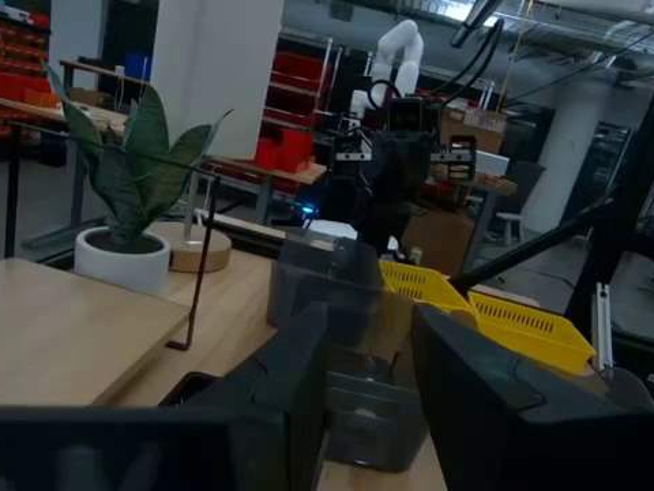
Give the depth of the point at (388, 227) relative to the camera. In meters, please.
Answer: 0.695
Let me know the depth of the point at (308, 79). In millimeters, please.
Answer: 3604
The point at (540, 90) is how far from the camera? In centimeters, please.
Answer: 432.0
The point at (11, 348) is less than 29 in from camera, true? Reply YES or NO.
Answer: YES
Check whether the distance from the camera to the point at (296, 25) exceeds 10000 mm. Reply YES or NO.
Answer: NO
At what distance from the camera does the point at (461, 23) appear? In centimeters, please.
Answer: 442.9
